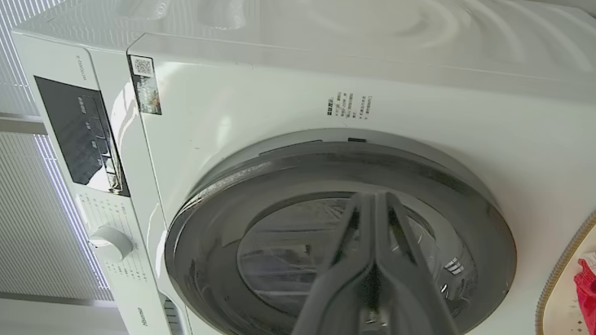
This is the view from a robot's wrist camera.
How much distance lies between pixel 1,171 and pixel 514,310, point to point?
A: 309 inches
B: 165 inches
C: 88 inches
=> C: 88 inches
Estimate the distance between the camera and pixel 514,310.
A: 25 inches
B: 14 inches
=> A: 25 inches
How far is pixel 1,171 from me, looking through this camera?
A: 40 inches
B: 20 inches
C: 10 inches
D: 80 inches
=> D: 80 inches
Distance between pixel 142,227 and pixel 448,92 please
A: 4 inches
B: 8 inches
C: 2 inches
D: 18 inches
=> D: 18 inches
please estimate depth for pixel 587,50
A: 43 inches
B: 86 inches
C: 21 inches
D: 173 inches
=> C: 21 inches
